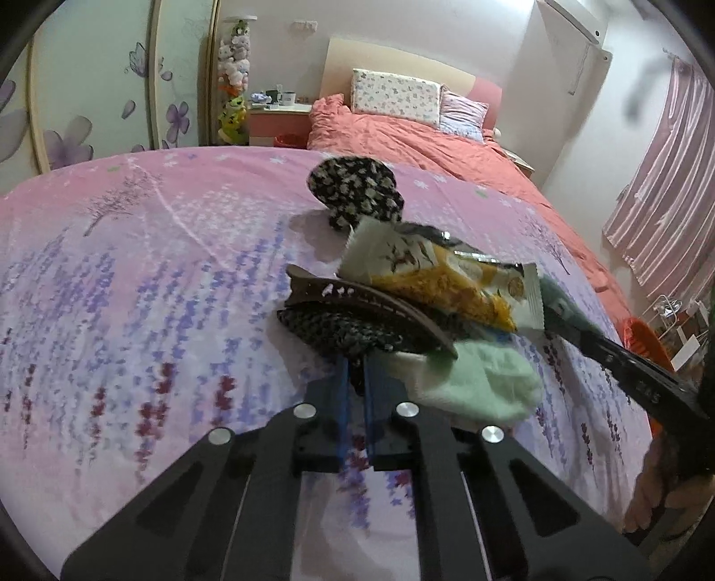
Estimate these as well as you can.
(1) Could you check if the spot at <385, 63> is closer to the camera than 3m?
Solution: yep
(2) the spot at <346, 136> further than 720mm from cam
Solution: yep
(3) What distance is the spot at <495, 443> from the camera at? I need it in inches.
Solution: About 2.5in from the camera.
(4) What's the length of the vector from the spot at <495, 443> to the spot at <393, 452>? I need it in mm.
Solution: Close to 30mm.
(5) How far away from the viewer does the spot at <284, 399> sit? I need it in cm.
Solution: Close to 13.3cm.
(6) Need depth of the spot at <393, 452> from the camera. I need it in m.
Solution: 0.068m.
